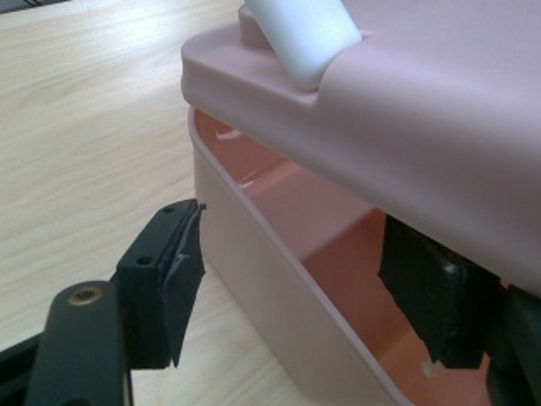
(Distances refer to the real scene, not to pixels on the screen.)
The spot at [34, 161] and the spot at [540, 310] are twelve inches apart.
Seen from the camera, the spot at [273, 373] lies at a depth of nine inches.
Along the depth axis, the spot at [34, 161] lies beyond the spot at [540, 310] by eight inches.
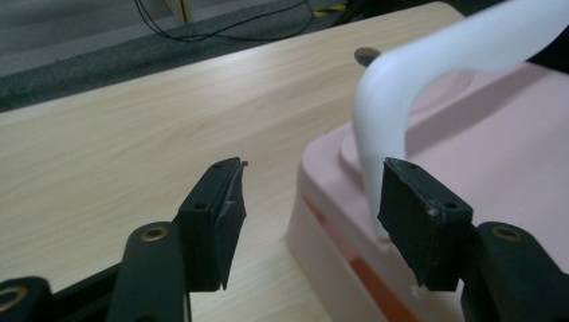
The spot at [70, 219] and the spot at [81, 290] are eleven inches apart.
Seen from the camera, the spot at [136, 274] lies at a depth of two inches.
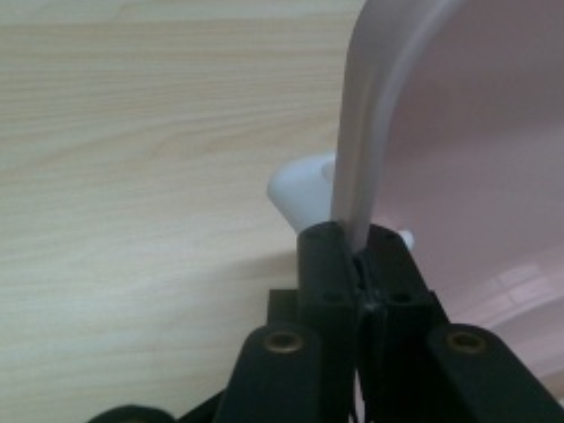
The spot at [80, 381] and the spot at [349, 218] are nine inches apart.
Seen from the camera, the spot at [245, 111] lies at a depth of thirteen inches.
